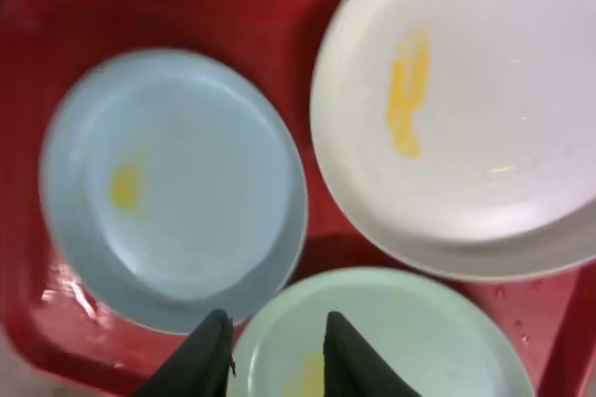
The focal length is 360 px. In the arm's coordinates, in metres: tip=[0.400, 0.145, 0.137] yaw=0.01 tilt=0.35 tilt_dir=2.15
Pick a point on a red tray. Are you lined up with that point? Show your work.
Red tray: at (54, 36)
Spot straight below the gripper: (317, 221)
Gap right in the picture ≈ -0.185 m
Gap up in the picture ≈ 0.124 m
Picture right, in the arm's axes = (cos(yaw), sin(yaw)) = (cos(0.01), sin(0.01)) = (1.000, 0.010)
Picture up, in the arm's axes = (-sin(yaw), cos(yaw)) = (-0.010, 1.000)
Move = gap right · picture right + gap up · picture up = -0.185 · (1.000, 0.010) + 0.124 · (-0.010, 1.000) = (-0.186, 0.122) m
Target = tip + move = (0.400, 0.145) + (-0.186, 0.122) = (0.214, 0.267) m
Length of the move = √((-0.186)² + 0.122²) = 0.222 m
Lined up (within 0.02 m)? 0.222 ≥ 0.02, so no
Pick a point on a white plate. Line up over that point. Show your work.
White plate: at (503, 165)
Spot straight below the gripper: (317, 221)
Gap right in the picture ≈ 0.105 m
Gap up in the picture ≈ 0.037 m
Picture right, in the arm's axes = (cos(yaw), sin(yaw)) = (cos(0.01), sin(0.01)) = (1.000, 0.010)
Picture up, in the arm's axes = (-sin(yaw), cos(yaw)) = (-0.010, 1.000)
Move = gap right · picture right + gap up · picture up = 0.105 · (1.000, 0.010) + 0.037 · (-0.010, 1.000) = (0.105, 0.038) m
Target = tip + move = (0.400, 0.145) + (0.105, 0.038) = (0.505, 0.183) m
Length of the move = √(0.105² + 0.038²) = 0.112 m
Lined up already (within 0.02 m)? 0.112 ≥ 0.02, so no
